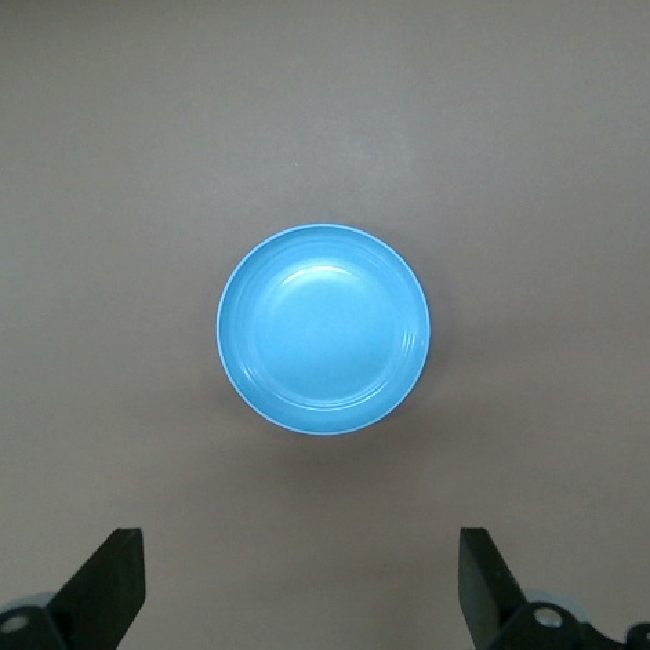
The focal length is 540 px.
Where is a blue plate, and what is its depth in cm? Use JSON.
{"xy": [323, 327], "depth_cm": 51.1}
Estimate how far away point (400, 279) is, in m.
0.495
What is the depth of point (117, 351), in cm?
52.3
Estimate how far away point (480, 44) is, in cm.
47.9
